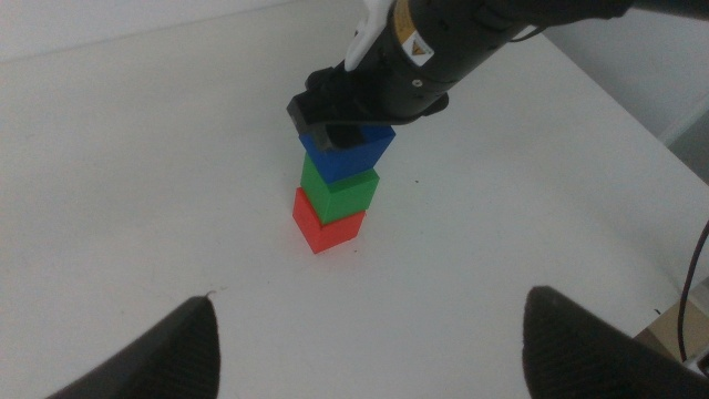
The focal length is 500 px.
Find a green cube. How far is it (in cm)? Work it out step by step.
Pixel: (340, 198)
Endpoints: (301, 186), (370, 201)
Apparent size = sqrt((370 - 301)^2 + (201 - 186)^2) = 71 px
True size ≈ 6.5 cm
Distance from the camera = focal length * true size / apparent size = 500 * 6.5 / 71 = 45.8 cm
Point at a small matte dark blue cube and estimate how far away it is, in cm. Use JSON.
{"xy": [340, 164], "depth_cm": 38.7}
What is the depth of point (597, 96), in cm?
68.7
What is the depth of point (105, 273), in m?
0.451
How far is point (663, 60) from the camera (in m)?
0.809
